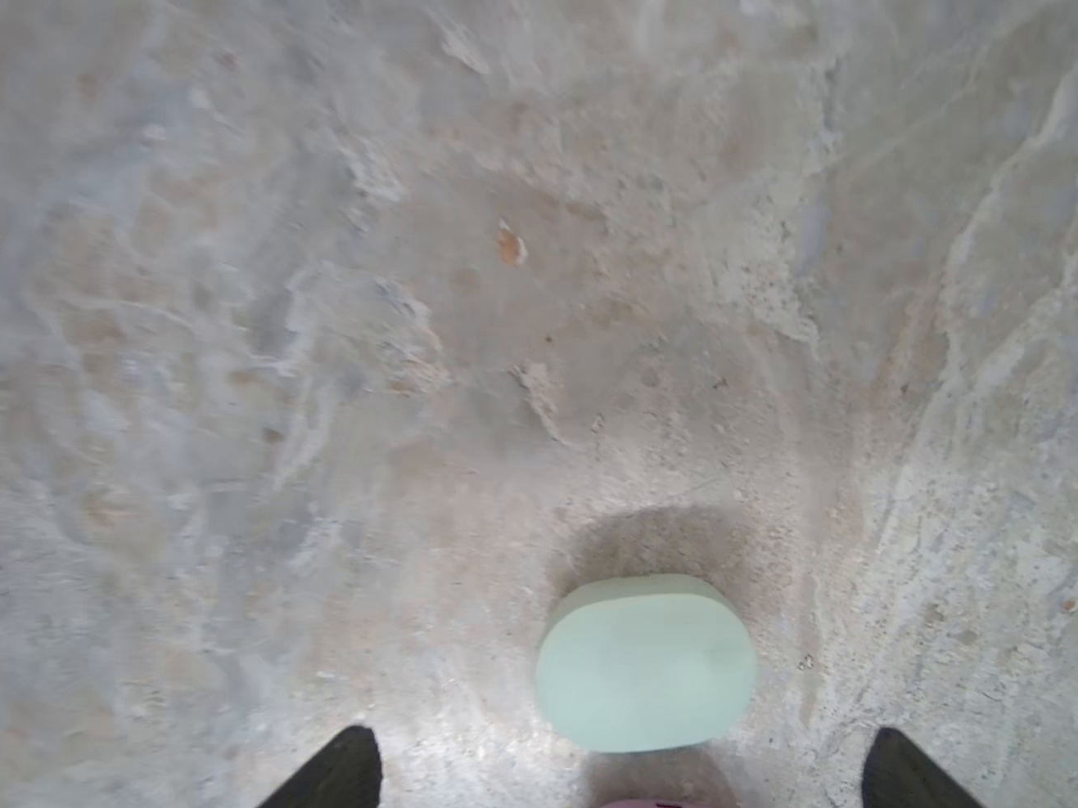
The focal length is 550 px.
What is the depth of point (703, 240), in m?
0.163
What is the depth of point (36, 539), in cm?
16.2
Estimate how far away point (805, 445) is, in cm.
16.9
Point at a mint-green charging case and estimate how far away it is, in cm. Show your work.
Position in the image: (646, 671)
Opposite edges: (536, 673), (753, 653)
Size in the image = sqrt((753 - 536)**2 + (673 - 653)**2) = 218 px
True size ~ 5.9 cm
Depth = focal length * true size / size in the image = 550 * 5.9 / 218 = 14.9 cm
